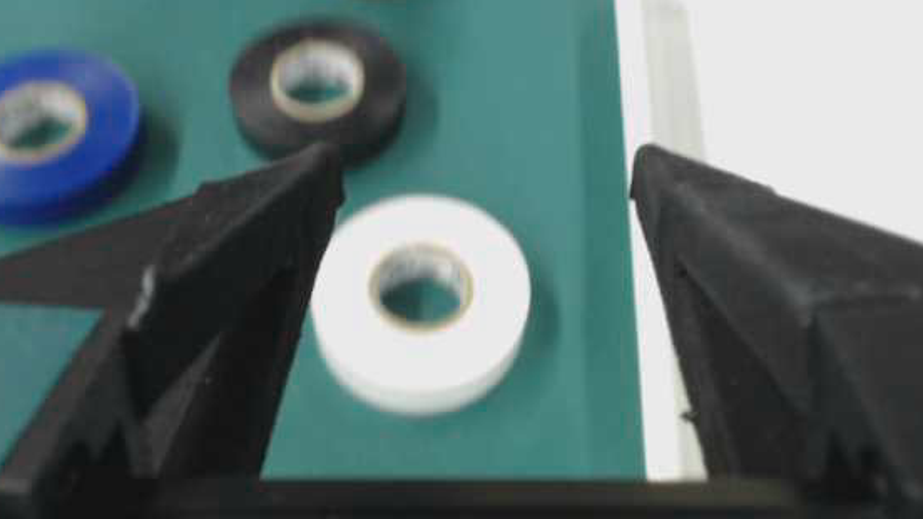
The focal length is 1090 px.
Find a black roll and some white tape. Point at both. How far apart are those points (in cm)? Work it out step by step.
Black roll: at (303, 54), depth ≈ 44.2 cm
White tape: at (403, 367), depth ≈ 35.6 cm
Difference in the image plane ≈ 11.9 cm
Depth difference = 44.2 − 35.6 = 8.6 cm
Total distance = √(difference in the image plane² + depth difference²) = √(11.9² + 8.6²) = 14.7 cm
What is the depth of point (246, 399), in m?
0.121
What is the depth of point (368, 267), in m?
0.379
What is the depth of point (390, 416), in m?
0.364
